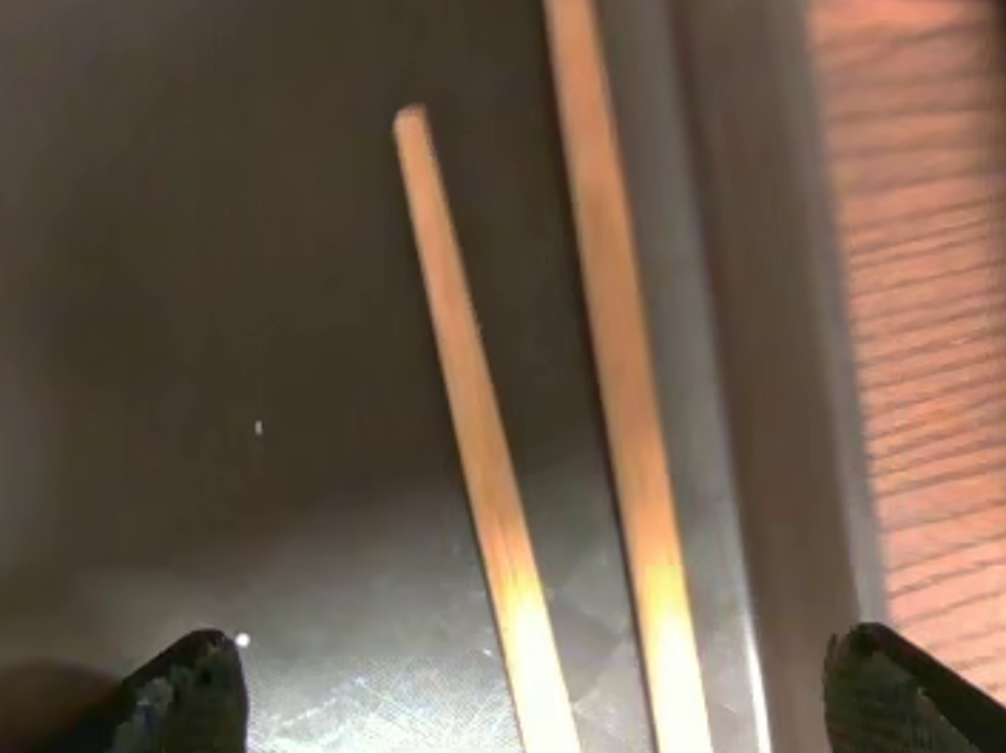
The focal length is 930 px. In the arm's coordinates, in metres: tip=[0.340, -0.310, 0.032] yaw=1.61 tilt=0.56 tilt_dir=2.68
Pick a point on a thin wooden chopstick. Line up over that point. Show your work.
Thin wooden chopstick: pixel (515, 589)
Spot straight below the gripper: (458, 598)
Error right in the picture ≈ 0.008 m
Error up in the picture ≈ 0.002 m
Picture right, in the arm's axes = (cos(yaw), sin(yaw)) = (cos(1.61), sin(1.61)) = (-0.039, 0.999)
Picture up, in the arm's axes = (-sin(yaw), cos(yaw)) = (-0.999, -0.039)
Move = error right * picture right + error up * picture up = 0.008 * (-0.039, 0.999) + 0.002 * (-0.999, -0.039) = (-0.002, 0.008) m
Target = tip + move = (0.340, -0.310) + (-0.002, 0.008) = (0.338, -0.302) m
Distance to move = sqrt((-0.002)^2 + 0.008^2) = 0.008 m
Already lined up (within 0.02 m)? 0.008 < 0.02, so yes
